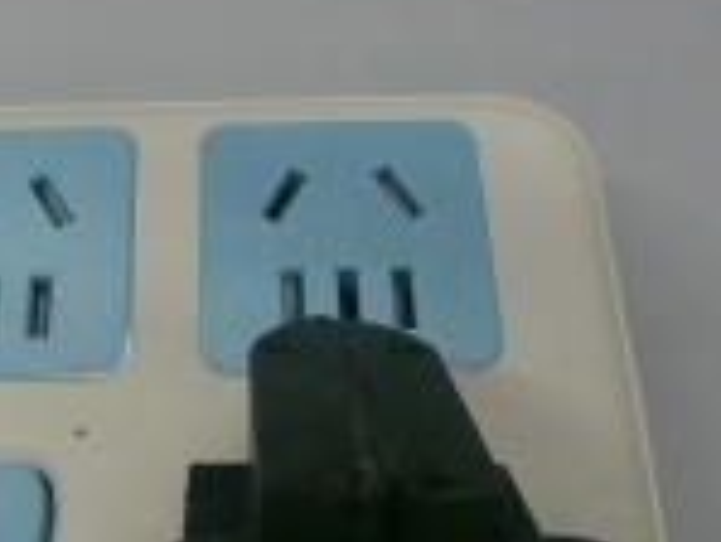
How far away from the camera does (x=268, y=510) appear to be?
0.074 meters

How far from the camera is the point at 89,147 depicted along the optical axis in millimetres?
129

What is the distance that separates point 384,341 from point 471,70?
94 mm

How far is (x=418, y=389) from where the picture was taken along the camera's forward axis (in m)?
0.087

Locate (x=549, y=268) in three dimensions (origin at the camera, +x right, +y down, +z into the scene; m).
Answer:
(0.021, 0.000, 0.125)

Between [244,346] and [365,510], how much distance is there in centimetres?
4.5

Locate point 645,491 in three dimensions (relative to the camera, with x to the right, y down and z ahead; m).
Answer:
(0.030, 0.023, 0.113)

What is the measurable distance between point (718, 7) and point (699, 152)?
0.103 feet

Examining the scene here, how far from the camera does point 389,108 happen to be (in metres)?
0.136

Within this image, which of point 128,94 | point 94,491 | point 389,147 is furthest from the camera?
point 128,94

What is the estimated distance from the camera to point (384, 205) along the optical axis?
127mm

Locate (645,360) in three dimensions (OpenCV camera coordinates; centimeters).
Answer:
(4.0, 1.3, 15.5)

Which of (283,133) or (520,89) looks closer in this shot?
(283,133)

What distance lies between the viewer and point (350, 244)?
124mm

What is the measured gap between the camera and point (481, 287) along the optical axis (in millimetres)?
123

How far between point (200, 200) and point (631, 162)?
0.077 metres

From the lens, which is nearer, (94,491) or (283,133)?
(94,491)

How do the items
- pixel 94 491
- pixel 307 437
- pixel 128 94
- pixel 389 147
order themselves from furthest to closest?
pixel 128 94 → pixel 389 147 → pixel 94 491 → pixel 307 437

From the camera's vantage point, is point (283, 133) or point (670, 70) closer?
point (283, 133)

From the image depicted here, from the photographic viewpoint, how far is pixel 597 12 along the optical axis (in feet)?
0.616

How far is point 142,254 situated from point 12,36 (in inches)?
2.97

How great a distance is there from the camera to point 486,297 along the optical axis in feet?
0.401
